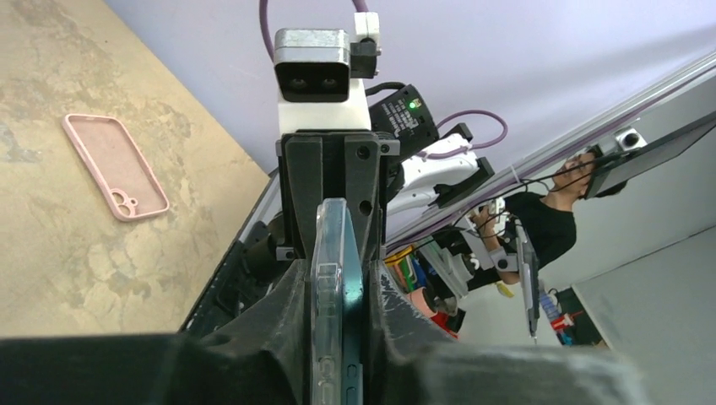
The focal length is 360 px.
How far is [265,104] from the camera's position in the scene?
729 millimetres

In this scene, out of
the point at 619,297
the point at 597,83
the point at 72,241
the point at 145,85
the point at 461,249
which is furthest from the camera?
the point at 619,297

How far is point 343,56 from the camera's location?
0.644 feet

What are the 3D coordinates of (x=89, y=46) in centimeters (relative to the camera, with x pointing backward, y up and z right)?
(-53.5, 23.7, -40.9)

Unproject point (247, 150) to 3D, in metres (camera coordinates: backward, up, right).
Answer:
(-0.782, 0.120, -0.250)

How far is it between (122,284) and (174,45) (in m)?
0.485

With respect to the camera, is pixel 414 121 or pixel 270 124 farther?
pixel 270 124

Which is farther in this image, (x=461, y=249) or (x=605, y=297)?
(x=605, y=297)

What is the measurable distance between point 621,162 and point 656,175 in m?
2.479

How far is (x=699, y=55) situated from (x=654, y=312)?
8.727ft

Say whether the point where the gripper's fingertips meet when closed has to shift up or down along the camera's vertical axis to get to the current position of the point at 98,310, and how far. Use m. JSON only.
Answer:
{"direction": "down", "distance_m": 0.082}

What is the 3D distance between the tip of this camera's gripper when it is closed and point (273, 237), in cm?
39.3

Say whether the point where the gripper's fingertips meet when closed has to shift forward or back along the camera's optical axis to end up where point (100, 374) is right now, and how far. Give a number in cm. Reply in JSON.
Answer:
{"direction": "back", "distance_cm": 11.8}

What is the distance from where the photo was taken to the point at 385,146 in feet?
0.771

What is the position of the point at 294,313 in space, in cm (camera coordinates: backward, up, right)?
(-8.8, -2.6, -1.7)

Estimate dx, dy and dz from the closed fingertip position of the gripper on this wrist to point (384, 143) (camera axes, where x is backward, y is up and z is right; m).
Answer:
(-0.084, 0.065, 0.021)

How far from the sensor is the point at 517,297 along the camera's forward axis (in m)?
2.683

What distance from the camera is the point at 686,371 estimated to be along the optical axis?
2.252m

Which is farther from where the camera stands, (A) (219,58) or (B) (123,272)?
(A) (219,58)

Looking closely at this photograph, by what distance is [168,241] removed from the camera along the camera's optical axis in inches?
18.86

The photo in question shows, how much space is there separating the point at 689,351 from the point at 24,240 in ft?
10.667

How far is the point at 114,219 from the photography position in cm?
43.0

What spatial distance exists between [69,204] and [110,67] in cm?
27.0

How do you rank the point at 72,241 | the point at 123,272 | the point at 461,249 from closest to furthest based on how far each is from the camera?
1. the point at 72,241
2. the point at 123,272
3. the point at 461,249

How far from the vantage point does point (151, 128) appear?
55.6 centimetres

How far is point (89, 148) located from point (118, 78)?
0.165m

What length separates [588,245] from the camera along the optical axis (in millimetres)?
2861
